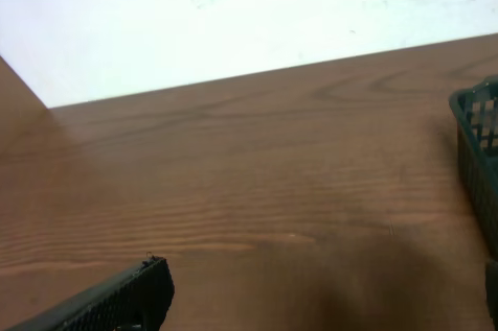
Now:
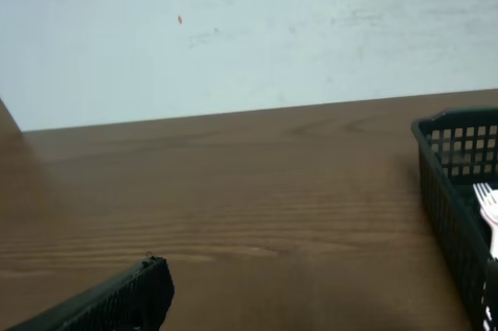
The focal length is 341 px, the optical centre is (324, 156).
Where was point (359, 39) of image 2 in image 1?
out of view
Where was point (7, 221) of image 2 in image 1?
[56, 211]
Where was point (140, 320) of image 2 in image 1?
on the gripper
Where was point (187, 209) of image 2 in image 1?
[220, 192]
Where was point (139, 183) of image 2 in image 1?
[169, 164]
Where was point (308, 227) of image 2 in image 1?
[342, 209]
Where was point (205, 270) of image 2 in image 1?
[246, 260]
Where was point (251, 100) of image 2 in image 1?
[270, 60]
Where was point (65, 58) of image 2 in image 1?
[73, 32]
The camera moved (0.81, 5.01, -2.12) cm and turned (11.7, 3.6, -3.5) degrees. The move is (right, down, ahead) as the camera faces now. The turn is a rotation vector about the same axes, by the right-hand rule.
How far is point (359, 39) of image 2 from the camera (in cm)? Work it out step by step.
Match in image 1: out of view, so can't triangulate
Depth ≈ 56.5 cm
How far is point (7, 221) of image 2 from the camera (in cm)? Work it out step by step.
Match in image 1: (56, 211)
Lens distortion: too large to triangulate
Depth ≈ 39.5 cm
